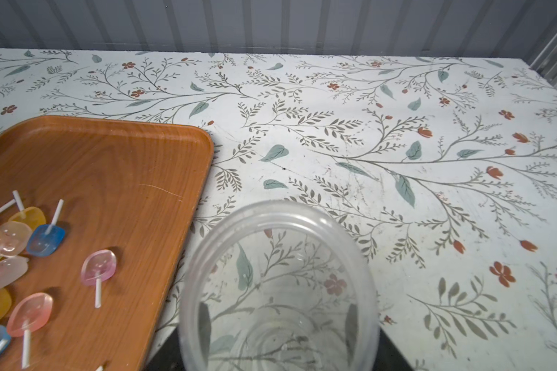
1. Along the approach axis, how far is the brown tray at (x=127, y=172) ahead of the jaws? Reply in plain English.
5.7 inches along the approach axis.
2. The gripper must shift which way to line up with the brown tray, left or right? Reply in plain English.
Left, I think.
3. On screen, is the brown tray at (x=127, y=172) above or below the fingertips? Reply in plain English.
The brown tray at (x=127, y=172) appears above the fingertips in the image.
